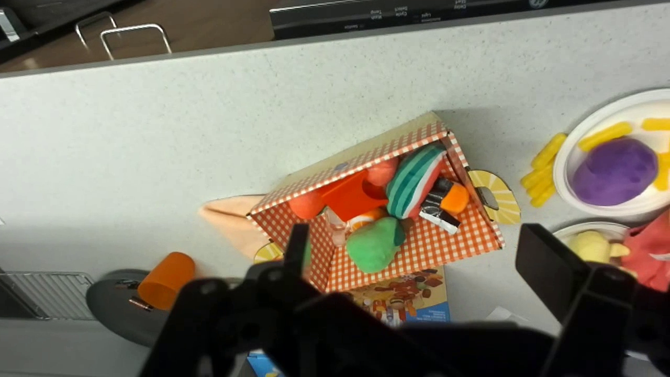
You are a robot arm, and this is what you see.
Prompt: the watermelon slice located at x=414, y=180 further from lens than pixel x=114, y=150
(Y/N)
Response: N

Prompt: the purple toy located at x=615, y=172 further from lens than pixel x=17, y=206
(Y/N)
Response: N

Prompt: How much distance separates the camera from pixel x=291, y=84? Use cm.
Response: 47.2 cm

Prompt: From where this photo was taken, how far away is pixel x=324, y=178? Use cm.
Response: 43.6 cm

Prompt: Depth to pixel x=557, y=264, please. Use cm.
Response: 13.0 cm

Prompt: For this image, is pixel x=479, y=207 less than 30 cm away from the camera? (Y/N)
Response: N

